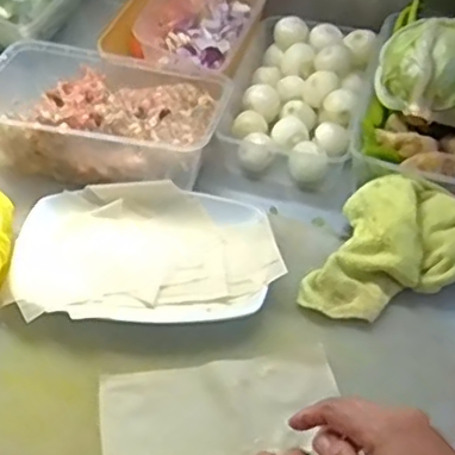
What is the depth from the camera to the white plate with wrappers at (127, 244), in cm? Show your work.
Edge pixels: (12, 252), (280, 251)
Actual size parallel to the image plane: about 26.3 cm
Size in pixels = sqrt((280 - 12)^2 + (252 - 251)^2) = 268 px
Focal length: about 720 px
Distance from the camera = focal length * actual size / size in pixels = 720 * 26.3 / 268 = 70.7 cm
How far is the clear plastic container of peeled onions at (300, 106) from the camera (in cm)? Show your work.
Edge pixels: (320, 22), (286, 197)
Actual size parallel to the image plane: about 20.6 cm
Size in pixels = sqrt((320 - 286)^2 + (197 - 22)^2) = 178 px
Distance from the camera = focal length * actual size / size in pixels = 720 * 20.6 / 178 = 83.3 cm
